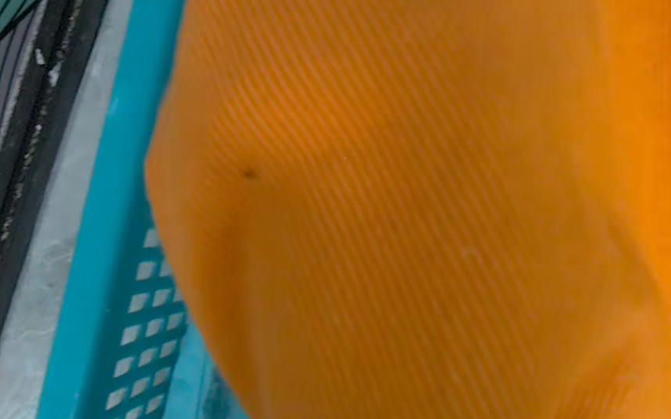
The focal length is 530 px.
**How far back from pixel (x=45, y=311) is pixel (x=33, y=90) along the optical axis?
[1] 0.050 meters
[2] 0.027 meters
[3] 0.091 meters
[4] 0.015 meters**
[1] 0.050 meters

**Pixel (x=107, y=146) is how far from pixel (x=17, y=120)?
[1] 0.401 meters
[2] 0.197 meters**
[2] 0.197 meters

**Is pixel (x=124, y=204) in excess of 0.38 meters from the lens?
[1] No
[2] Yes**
[1] No

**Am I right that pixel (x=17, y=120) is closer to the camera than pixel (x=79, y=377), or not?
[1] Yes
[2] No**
[2] No

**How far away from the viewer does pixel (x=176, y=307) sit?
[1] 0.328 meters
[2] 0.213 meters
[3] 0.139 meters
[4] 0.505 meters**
[2] 0.213 meters

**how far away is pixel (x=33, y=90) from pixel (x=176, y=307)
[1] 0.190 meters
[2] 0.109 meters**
[1] 0.190 meters

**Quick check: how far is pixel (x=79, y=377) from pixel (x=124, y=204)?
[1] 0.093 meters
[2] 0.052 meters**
[2] 0.052 meters

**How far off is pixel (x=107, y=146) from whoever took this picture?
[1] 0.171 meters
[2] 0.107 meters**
[1] 0.171 meters

